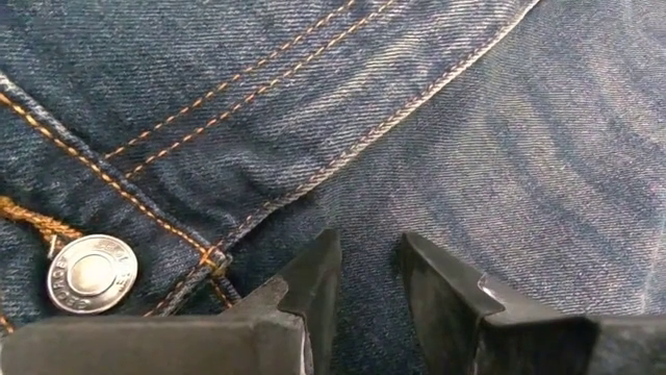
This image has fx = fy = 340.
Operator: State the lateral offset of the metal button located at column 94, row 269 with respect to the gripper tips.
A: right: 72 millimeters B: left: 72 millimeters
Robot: B
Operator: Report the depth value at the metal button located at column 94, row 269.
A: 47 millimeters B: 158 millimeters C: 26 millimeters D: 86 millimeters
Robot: D
